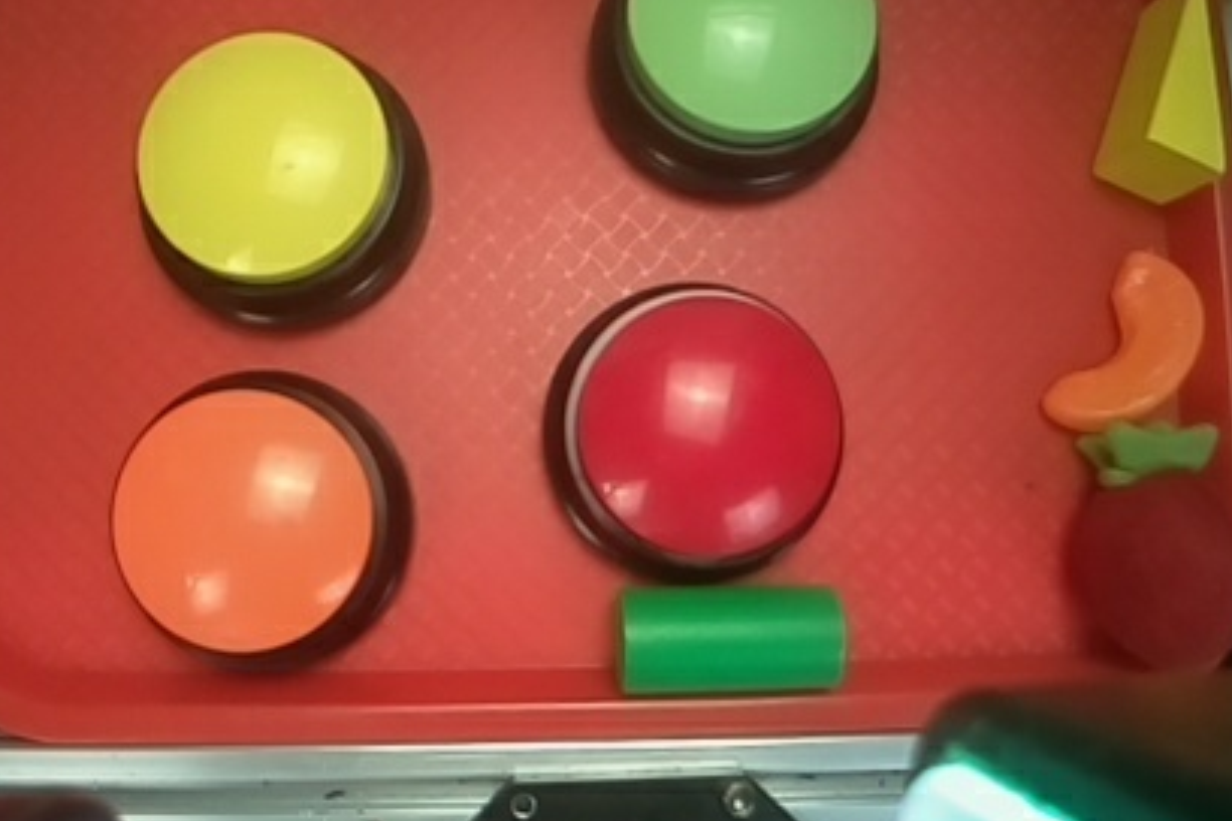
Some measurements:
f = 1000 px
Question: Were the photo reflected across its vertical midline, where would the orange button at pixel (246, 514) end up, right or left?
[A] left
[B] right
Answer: [B] right

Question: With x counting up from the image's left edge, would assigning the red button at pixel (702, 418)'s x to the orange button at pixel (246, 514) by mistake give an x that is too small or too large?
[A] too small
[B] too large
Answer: [B] too large

